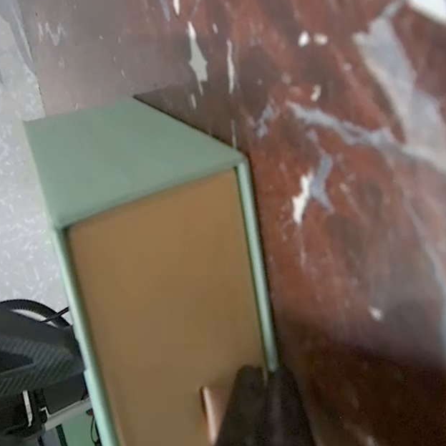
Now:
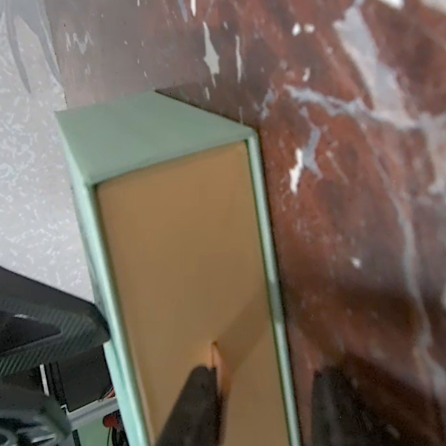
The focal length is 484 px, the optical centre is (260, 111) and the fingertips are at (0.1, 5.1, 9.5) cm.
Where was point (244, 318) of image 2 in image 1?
[234, 357]
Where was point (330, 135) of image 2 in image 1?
[345, 166]
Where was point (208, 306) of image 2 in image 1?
[200, 349]
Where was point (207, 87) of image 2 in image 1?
[193, 94]
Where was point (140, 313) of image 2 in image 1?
[119, 362]
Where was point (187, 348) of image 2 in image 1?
[174, 394]
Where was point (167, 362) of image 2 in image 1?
[149, 411]
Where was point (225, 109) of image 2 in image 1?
[213, 123]
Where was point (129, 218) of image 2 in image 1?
[104, 262]
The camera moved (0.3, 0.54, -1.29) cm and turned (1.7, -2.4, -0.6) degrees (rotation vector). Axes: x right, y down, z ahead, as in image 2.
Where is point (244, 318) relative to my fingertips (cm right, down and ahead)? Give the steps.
Same point in image 1: (234, 357)
Lens distortion: small
Without the rotation = (234, 357) rotated by (-1.7, 2.4, 0.6) degrees = (251, 375)
Disparity in y = 375 − 318 = 57 px
Pixels from centre = 375 − 111 = 264 px
Depth = (focal length × move down − pixels from centre × move ahead) ÷ disparity = (484 × 0.54 − 264 × (-1.29)) ÷ 57 = (261.36 − (-340.56)) ÷ 57 = 601.92 ÷ 57 = 10.6 cm
Right of the camera ≈ -0.4 cm
Down from the camera ≈ 4.2 cm
From the fingertips = (right, down, depth) − fingertips = (-0.4, 4.2, 10.6) − (0.1, 5.1, 9.5) = (-0.5, -0.9, 1.1) cm
Between the fingers? maybe
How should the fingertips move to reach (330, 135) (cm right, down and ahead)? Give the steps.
Same point in image 1: (345, 166)
Lens distortion: small
Without the rotation = (345, 166) rotated by (-1.7, 2.4, 0.6) degrees = (366, 182)
Disparity in y = 182 − 135 = 47 px
Pixels from centre = 182 − 111 = 71 px
Depth = (focal length × move down − pixels from centre × move ahead) ÷ disparity = (484 × 0.54 − 71 × (-1.29)) ÷ 47 = (261.36 − (-91.59)) ÷ 47 = 352.95 ÷ 47 = 7.5 cm
Right of the camera = (x − centre x) × depth ÷ focal length = (330 − 260) × 7.5 ÷ 484 = 1.1 cm
Down from the camera = (y − centre y) × depth ÷ focal length = (135 − 111) × 7.5 ÷ 484 = 0.4 cm
From the fingertips = (right, down, depth) − fingertips = (1.1, 0.4, 7.5) − (0.1, 5.1, 9.5) = (1.0, -4.7, -2.0) cm
Between the fingers? no
